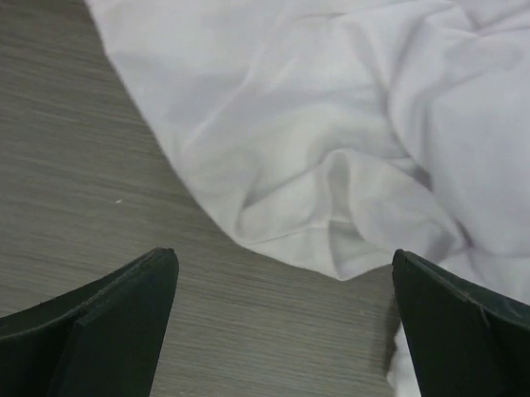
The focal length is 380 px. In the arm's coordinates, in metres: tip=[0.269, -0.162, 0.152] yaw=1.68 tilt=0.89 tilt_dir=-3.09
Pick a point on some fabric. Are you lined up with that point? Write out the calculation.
Fabric: at (345, 124)
Spot straight below the gripper: (272, 242)
Error right in the picture ≈ 0.055 m
Error up in the picture ≈ 0.090 m
Picture right, in the arm's axes = (cos(yaw), sin(yaw)) = (cos(1.68), sin(1.68)) = (-0.109, 0.994)
Picture up, in the arm's axes = (-sin(yaw), cos(yaw)) = (-0.994, -0.109)
Move = error right · picture right + error up · picture up = 0.055 · (-0.109, 0.994) + 0.090 · (-0.994, -0.109) = (-0.095, 0.045) m
Goal = tip + move = (0.269, -0.162) + (-0.095, 0.045) = (0.174, -0.117) m
Length of the move = √((-0.095)² + 0.045²) = 0.105 m
Lined up (within 0.02 m)? 0.105 ≥ 0.02, so no
